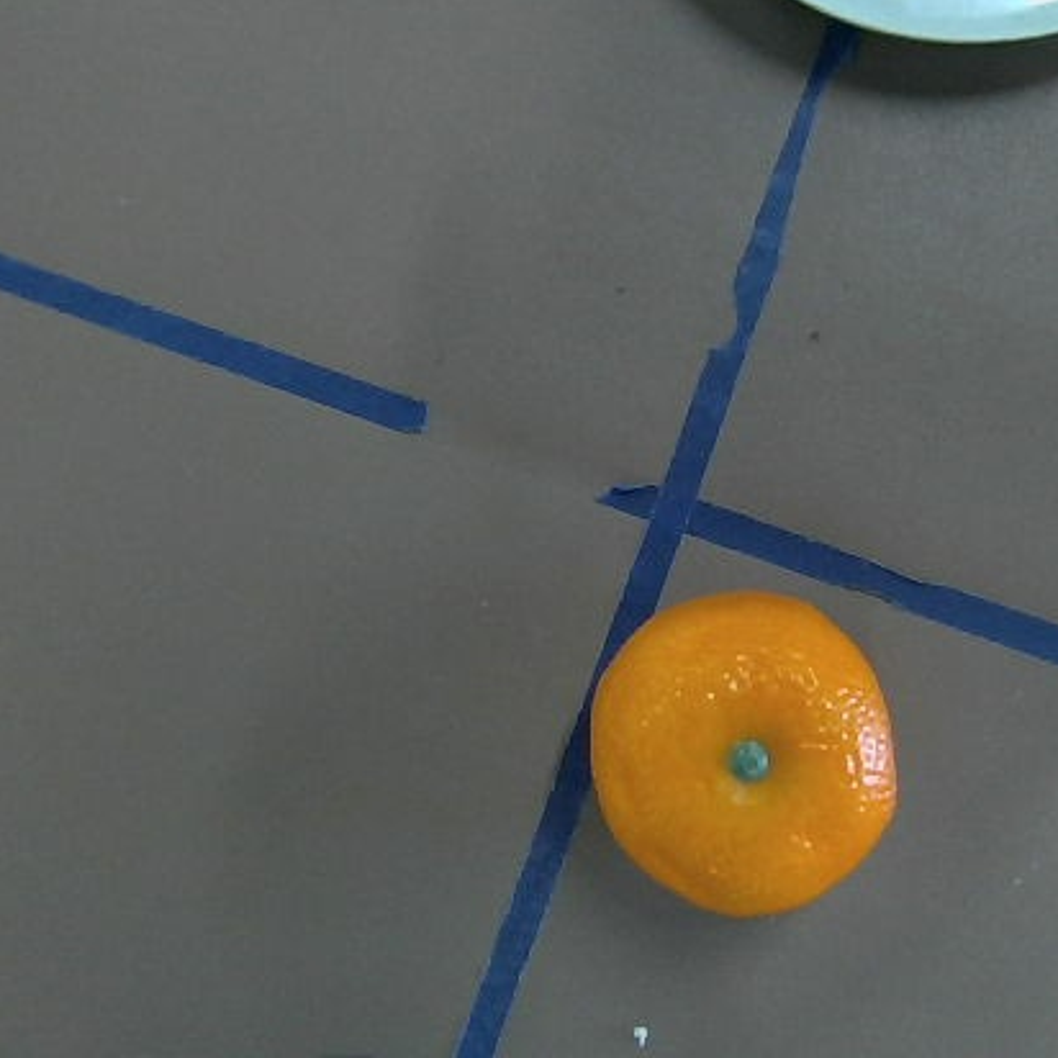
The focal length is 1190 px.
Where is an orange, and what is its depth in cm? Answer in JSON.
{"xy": [740, 735], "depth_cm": 25.6}
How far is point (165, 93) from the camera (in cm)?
31.0
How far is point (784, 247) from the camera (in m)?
0.303
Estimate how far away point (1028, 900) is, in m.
0.289
